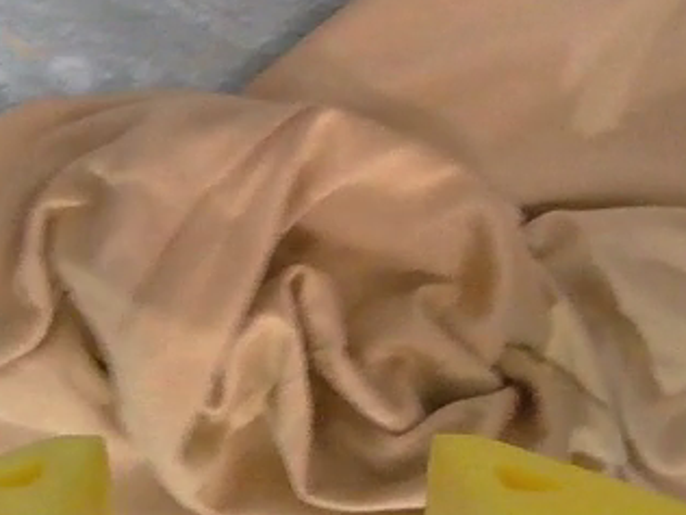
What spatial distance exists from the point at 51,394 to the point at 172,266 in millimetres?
39

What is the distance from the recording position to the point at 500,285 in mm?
209

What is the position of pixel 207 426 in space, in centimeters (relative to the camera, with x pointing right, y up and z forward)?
(-3.0, -3.6, 18.6)

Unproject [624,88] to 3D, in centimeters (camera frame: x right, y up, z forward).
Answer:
(8.9, 5.4, 27.7)

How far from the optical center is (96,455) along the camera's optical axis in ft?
0.288

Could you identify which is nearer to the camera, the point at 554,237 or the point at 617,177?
the point at 554,237

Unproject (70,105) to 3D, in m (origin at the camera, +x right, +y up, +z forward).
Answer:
(-0.063, 0.035, 0.190)

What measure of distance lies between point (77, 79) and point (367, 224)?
77 mm

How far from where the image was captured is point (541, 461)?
3.43 inches

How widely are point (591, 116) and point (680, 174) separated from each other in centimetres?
3.5

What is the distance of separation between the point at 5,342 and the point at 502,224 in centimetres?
11.6

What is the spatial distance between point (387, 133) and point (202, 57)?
0.172 ft

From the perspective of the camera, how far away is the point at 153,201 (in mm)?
170

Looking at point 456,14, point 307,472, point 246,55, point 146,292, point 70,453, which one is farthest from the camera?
point 456,14

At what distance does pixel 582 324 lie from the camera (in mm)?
235

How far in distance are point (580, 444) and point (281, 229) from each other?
0.331 feet

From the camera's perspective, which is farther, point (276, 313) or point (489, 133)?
point (489, 133)

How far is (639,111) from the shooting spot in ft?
0.898

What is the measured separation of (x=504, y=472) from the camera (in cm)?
8.4

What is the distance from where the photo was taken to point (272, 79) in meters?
0.217

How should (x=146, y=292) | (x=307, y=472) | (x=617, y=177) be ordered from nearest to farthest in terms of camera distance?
(x=146, y=292) → (x=307, y=472) → (x=617, y=177)

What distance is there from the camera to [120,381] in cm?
17.4

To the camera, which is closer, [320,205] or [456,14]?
[320,205]
